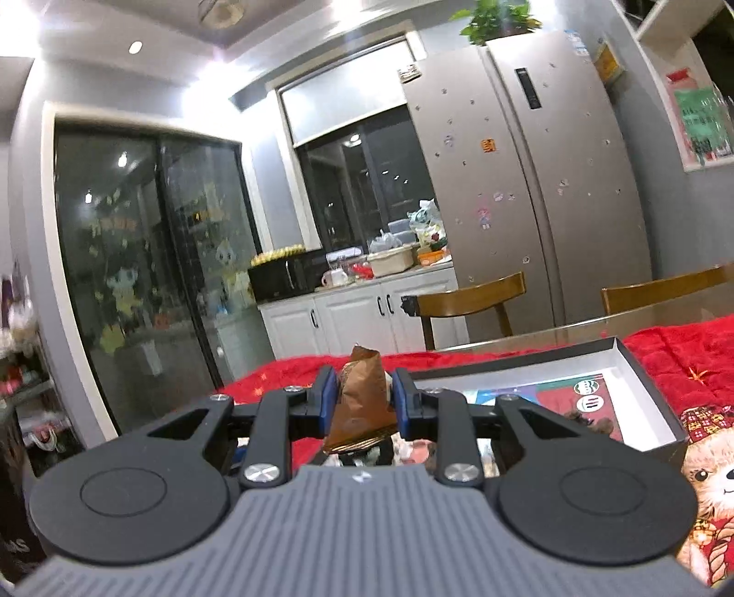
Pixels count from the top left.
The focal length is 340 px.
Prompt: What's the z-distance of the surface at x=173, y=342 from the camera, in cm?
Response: 178.8 cm

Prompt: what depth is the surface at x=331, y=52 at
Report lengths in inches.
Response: 84.3 in

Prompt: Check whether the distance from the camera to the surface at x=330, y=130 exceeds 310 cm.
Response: No

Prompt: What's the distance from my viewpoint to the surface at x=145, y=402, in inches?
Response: 59.2 in

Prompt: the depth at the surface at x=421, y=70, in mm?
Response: 1318 mm

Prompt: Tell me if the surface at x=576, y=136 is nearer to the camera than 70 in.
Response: Yes

